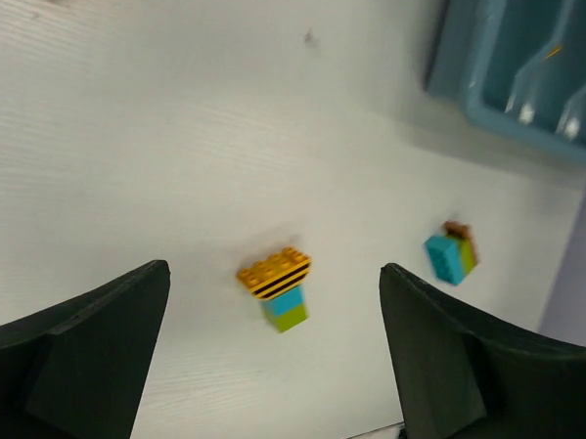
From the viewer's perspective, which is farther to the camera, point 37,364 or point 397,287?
point 397,287

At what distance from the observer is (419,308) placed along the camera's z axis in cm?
10.4

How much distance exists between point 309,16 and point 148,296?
0.282 m

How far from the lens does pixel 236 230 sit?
1.087 feet

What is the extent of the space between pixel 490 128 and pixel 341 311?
235 mm

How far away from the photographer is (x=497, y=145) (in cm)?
50.4

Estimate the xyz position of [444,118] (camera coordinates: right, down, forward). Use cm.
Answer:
(17.2, -11.4, 43.8)

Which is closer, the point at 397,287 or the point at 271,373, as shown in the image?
the point at 397,287

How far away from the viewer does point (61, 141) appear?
0.811 feet

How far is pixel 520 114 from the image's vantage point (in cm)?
49.6

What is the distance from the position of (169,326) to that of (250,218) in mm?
115

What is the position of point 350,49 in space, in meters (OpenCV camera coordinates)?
(0.052, -0.155, 0.350)

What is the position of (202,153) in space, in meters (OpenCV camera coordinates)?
(-0.072, -0.051, 0.300)

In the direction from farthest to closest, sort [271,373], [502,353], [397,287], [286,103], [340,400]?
[340,400] > [271,373] > [286,103] > [397,287] > [502,353]

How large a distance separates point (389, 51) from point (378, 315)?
0.292 metres

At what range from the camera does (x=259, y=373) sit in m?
0.384

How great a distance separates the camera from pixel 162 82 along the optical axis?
272 mm

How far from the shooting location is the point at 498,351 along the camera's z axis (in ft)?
0.218

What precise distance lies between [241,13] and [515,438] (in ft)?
1.008

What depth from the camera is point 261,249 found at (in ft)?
1.148

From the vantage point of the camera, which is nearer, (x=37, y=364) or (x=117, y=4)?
(x=37, y=364)

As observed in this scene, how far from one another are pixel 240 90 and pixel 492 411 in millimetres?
284

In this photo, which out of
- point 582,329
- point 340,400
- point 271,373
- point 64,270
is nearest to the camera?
point 64,270
